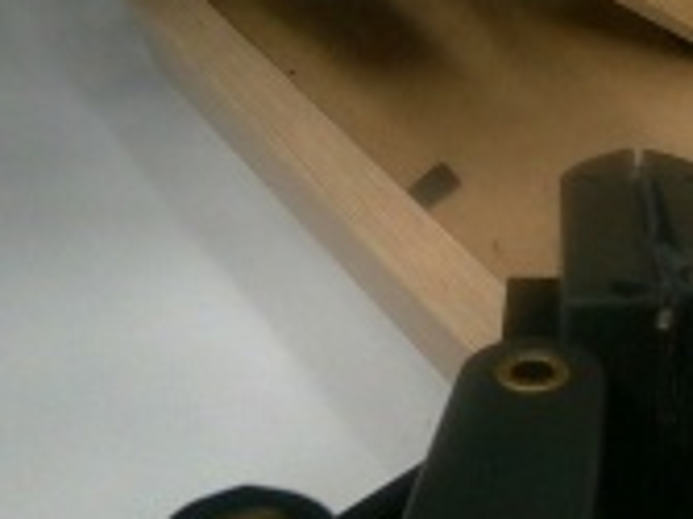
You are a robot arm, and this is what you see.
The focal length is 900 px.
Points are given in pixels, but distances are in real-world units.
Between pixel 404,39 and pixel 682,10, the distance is 4 cm.
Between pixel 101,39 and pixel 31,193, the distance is 4 cm.
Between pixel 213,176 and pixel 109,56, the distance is 4 cm.
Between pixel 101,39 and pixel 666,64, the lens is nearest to pixel 666,64.
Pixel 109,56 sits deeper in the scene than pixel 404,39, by 5 cm.
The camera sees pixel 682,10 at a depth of 12 cm.
